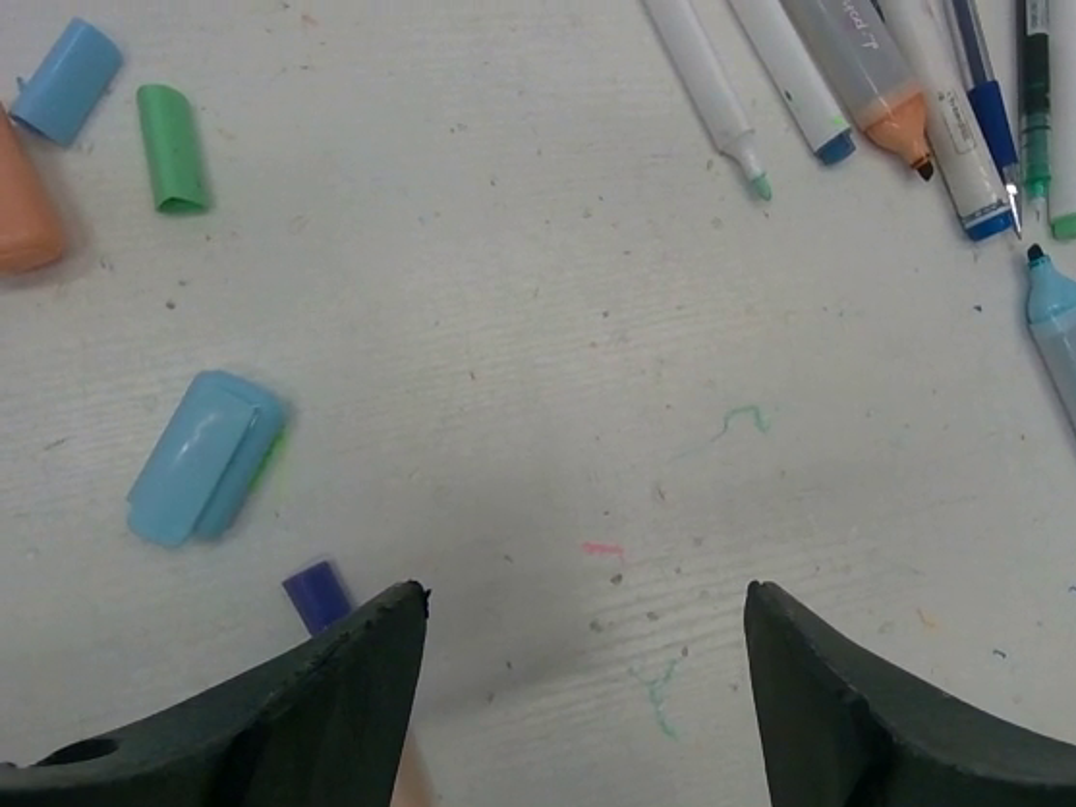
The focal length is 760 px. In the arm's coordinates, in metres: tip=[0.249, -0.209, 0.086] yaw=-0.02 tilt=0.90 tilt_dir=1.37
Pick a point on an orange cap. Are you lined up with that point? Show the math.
Orange cap: at (31, 232)
Going straight down, the gripper lands at: (542, 563)
Gap right in the image: about -0.126 m
Gap up in the image: about 0.083 m
Image right, in the arm's axes = (cos(yaw), sin(yaw)) = (cos(-0.02), sin(-0.02)) = (1.000, -0.020)
Image up, in the arm's axes = (-sin(yaw), cos(yaw)) = (0.020, 1.000)
Move = gap right * image right + gap up * image up = -0.126 * (1.000, -0.020) + 0.083 * (0.020, 1.000) = (-0.124, 0.086) m
Goal = tip + move = (0.249, -0.209) + (-0.124, 0.086) = (0.125, -0.123) m
Length of the move = sqrt((-0.124)^2 + 0.086^2) = 0.151 m
Lined up (within 0.02 m)? 0.151 >= 0.02, so no
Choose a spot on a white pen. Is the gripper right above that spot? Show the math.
White pen: at (698, 53)
Going straight down, the gripper lands at: (542, 563)
Gap right in the image: about 0.045 m
Gap up in the image: about 0.156 m
Image right, in the arm's axes = (cos(yaw), sin(yaw)) = (cos(-0.02), sin(-0.02)) = (1.000, -0.020)
Image up, in the arm's axes = (-sin(yaw), cos(yaw)) = (0.020, 1.000)
Move = gap right * image right + gap up * image up = 0.045 * (1.000, -0.020) + 0.156 * (0.020, 1.000) = (0.048, 0.155) m
Goal = tip + move = (0.249, -0.209) + (0.048, 0.155) = (0.297, -0.054) m
Length of the move = sqrt(0.048^2 + 0.155^2) = 0.162 m
Lined up (within 0.02 m)? 0.162 >= 0.02, so no
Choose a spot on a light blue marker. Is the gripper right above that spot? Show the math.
Light blue marker: at (1067, 327)
Going straight down, the gripper lands at: (542, 563)
Gap right in the image: about 0.178 m
Gap up in the image: about 0.080 m
Image right, in the arm's axes = (cos(yaw), sin(yaw)) = (cos(-0.02), sin(-0.02)) = (1.000, -0.020)
Image up, in the arm's axes = (-sin(yaw), cos(yaw)) = (0.020, 1.000)
Move = gap right * image right + gap up * image up = 0.178 * (1.000, -0.020) + 0.080 * (0.020, 1.000) = (0.180, 0.076) m
Goal = tip + move = (0.249, -0.209) + (0.180, 0.076) = (0.429, -0.133) m
Length of the move = sqrt(0.180^2 + 0.076^2) = 0.195 m
Lined up (within 0.02 m)? 0.195 >= 0.02, so no
